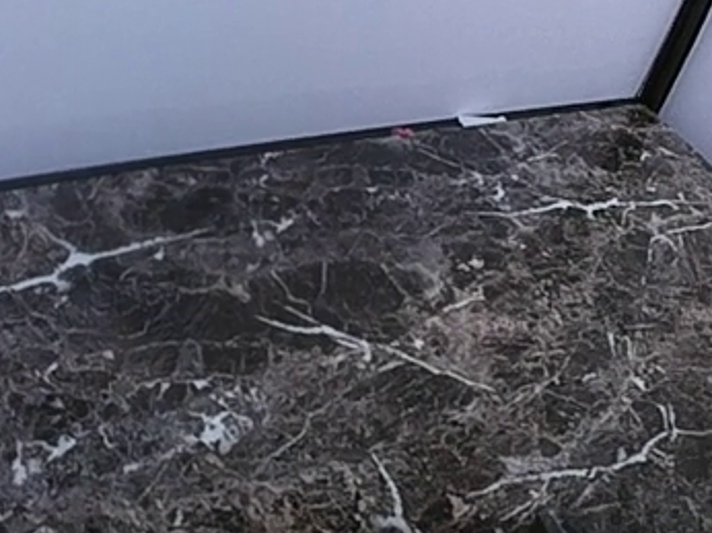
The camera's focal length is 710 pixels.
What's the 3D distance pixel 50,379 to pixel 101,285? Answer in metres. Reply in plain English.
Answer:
The straight-line distance between pixel 50,379 and pixel 101,285 is 0.084 meters.
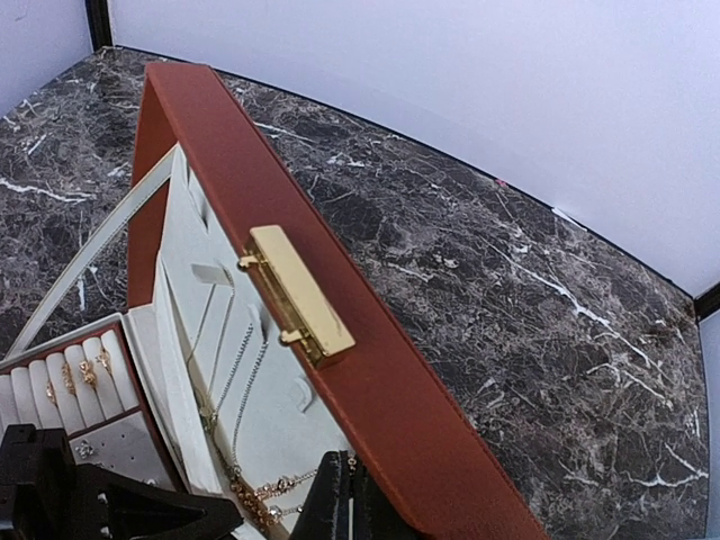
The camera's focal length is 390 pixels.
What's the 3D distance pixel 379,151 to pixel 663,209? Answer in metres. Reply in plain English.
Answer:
The straight-line distance between pixel 379,151 and pixel 663,209 is 0.423 meters.
